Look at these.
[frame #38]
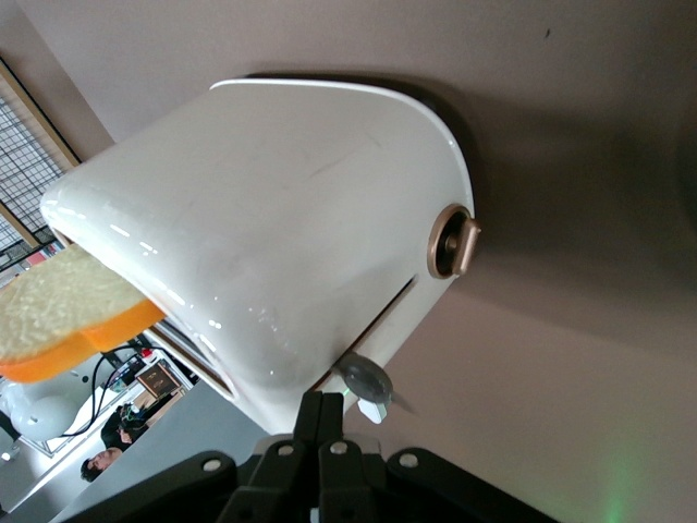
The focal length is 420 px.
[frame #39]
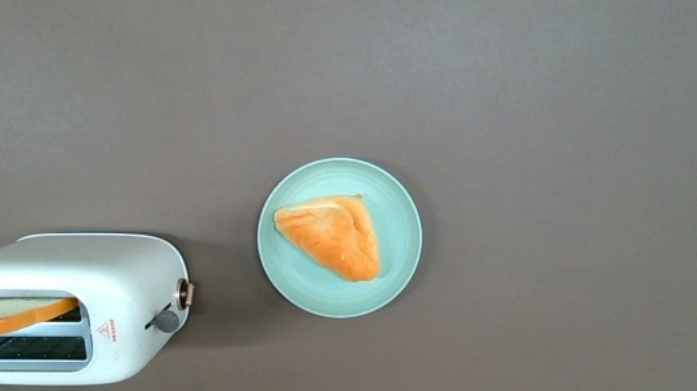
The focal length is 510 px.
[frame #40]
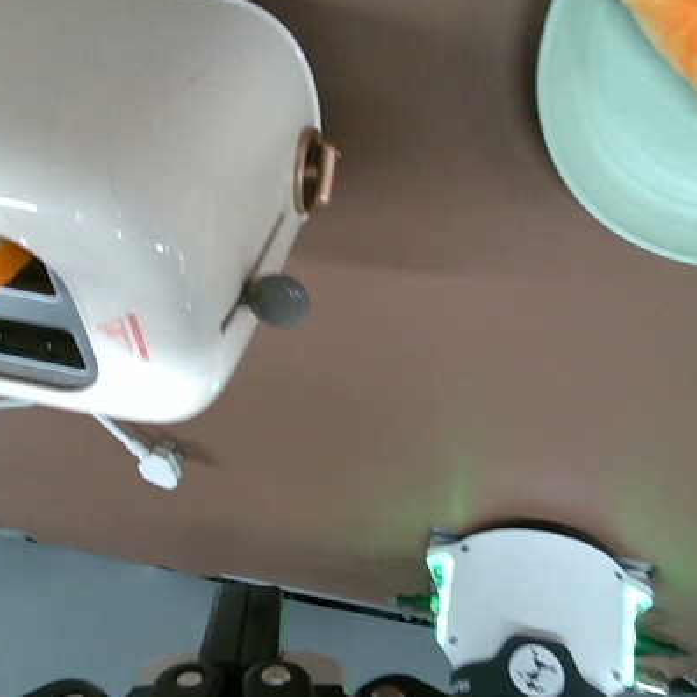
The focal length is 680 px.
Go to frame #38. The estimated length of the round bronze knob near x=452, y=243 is 1.5 in.
